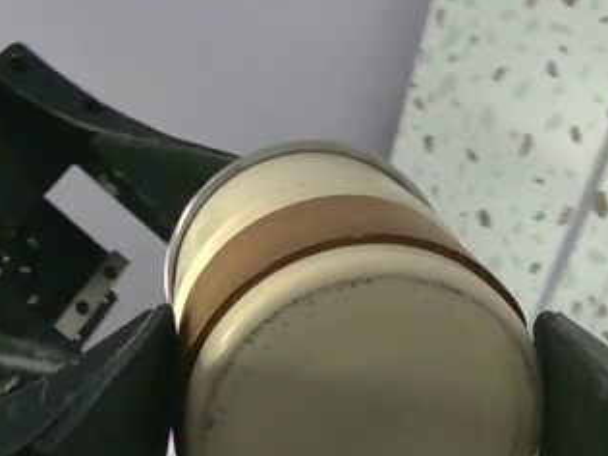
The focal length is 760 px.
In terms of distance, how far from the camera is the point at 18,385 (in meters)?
0.23

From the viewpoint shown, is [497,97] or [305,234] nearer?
[305,234]

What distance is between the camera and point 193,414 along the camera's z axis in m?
0.12

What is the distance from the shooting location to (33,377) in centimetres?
22.4

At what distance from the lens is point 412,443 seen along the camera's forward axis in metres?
0.12

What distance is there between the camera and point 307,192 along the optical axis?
158 millimetres

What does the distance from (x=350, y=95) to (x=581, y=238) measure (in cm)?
33.1

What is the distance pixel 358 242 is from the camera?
0.416 feet

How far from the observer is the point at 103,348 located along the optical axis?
0.12 m

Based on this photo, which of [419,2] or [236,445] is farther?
[419,2]

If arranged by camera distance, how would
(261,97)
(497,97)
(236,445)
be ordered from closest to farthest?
1. (236,445)
2. (497,97)
3. (261,97)

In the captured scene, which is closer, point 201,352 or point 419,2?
point 201,352

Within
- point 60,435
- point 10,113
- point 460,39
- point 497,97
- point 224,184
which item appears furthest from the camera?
point 460,39

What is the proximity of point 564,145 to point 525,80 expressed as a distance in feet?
0.24

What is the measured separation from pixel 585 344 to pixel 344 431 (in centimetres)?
4.1

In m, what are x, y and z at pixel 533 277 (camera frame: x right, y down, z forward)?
(0.183, 0.039, 0.593)

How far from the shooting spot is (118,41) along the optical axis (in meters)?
0.69

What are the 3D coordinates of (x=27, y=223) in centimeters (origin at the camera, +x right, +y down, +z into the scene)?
(-10.7, -0.2, 30.5)

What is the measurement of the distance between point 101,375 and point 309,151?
10.1 centimetres

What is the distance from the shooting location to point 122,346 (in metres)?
0.12

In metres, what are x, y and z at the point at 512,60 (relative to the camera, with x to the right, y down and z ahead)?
(0.173, -0.138, 0.618)

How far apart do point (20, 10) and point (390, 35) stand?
0.35m

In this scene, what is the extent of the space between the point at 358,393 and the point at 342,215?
0.114 feet
